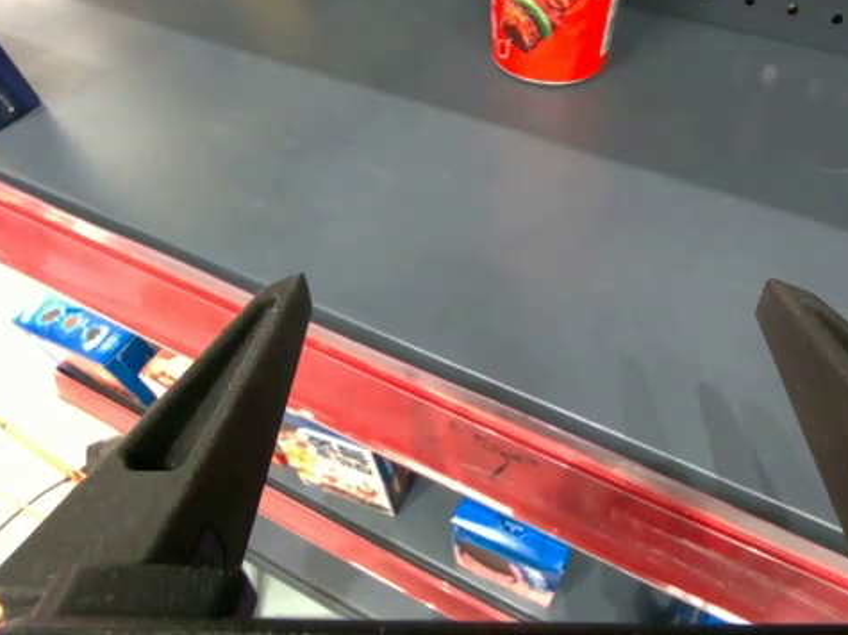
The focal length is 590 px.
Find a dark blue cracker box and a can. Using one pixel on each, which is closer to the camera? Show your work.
Dark blue cracker box: at (506, 552), depth ≈ 41.6 cm
Can: at (548, 25), depth ≈ 26.9 cm
Depths: 26.9 < 41.6
Closer to the camera: can
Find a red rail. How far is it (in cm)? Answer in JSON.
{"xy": [723, 560], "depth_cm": 17.3}
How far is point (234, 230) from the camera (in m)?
0.228
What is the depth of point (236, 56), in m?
0.295
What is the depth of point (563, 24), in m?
0.268
